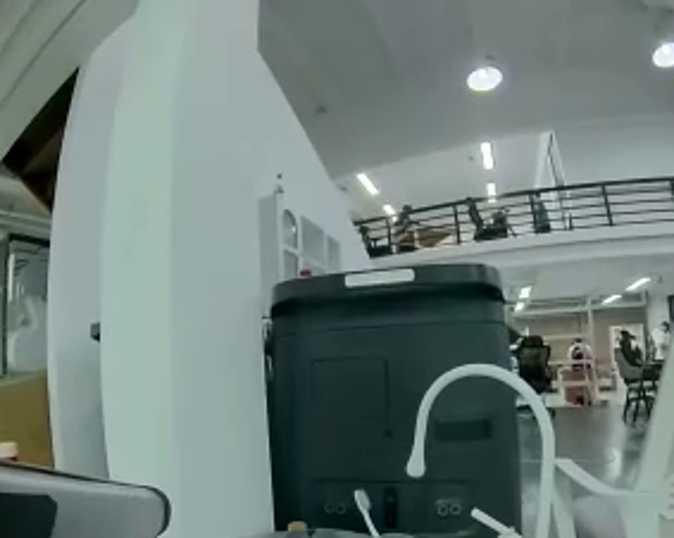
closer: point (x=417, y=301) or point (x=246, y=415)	Point (x=246, y=415)
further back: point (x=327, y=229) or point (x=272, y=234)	Point (x=327, y=229)
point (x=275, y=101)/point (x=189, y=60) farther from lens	Point (x=275, y=101)
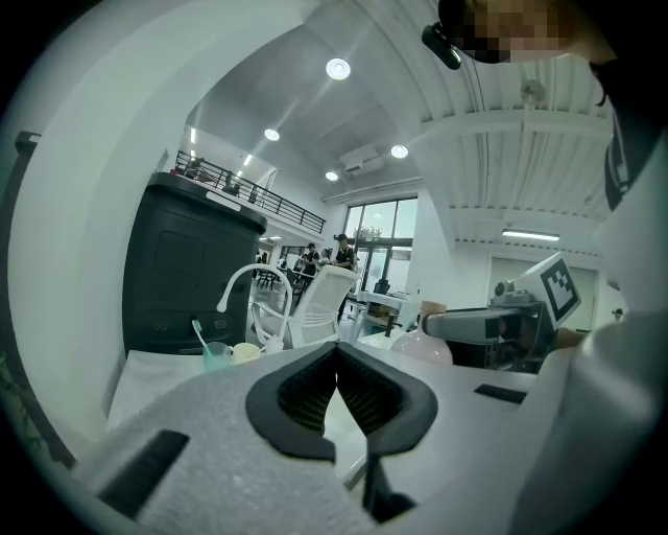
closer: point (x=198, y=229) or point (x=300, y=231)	Point (x=198, y=229)
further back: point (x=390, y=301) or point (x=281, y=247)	Point (x=281, y=247)
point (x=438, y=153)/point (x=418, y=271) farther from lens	Point (x=418, y=271)
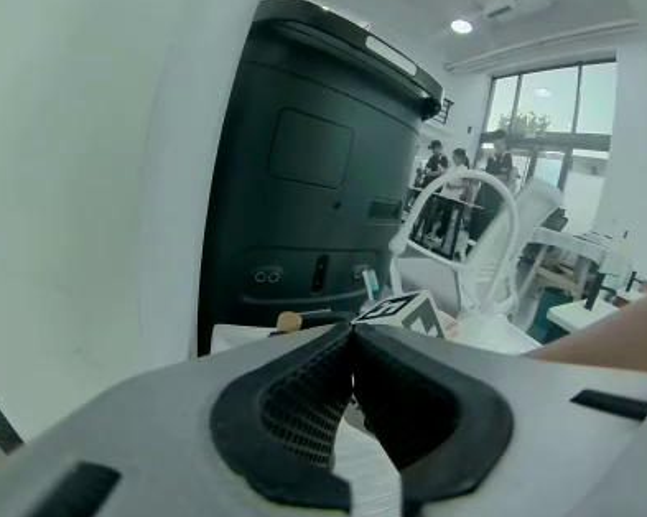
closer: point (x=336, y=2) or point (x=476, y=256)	Point (x=476, y=256)
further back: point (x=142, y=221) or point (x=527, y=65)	Point (x=527, y=65)
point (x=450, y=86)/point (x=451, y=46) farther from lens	Point (x=450, y=86)
